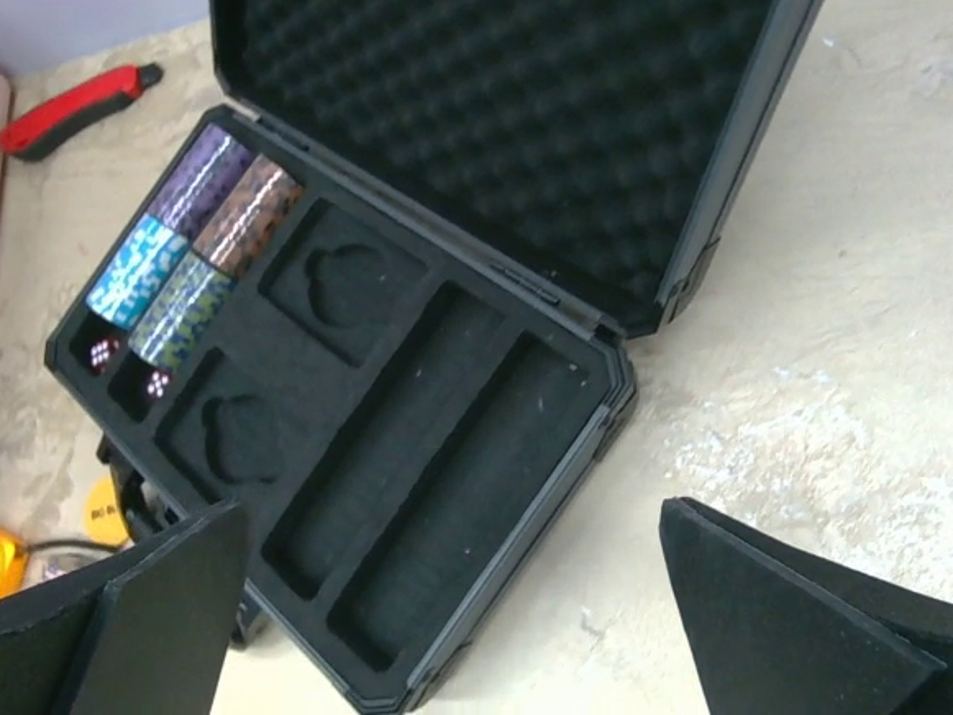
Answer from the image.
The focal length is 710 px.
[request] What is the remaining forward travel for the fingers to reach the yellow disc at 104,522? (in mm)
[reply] 185 mm
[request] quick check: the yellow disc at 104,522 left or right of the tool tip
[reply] left
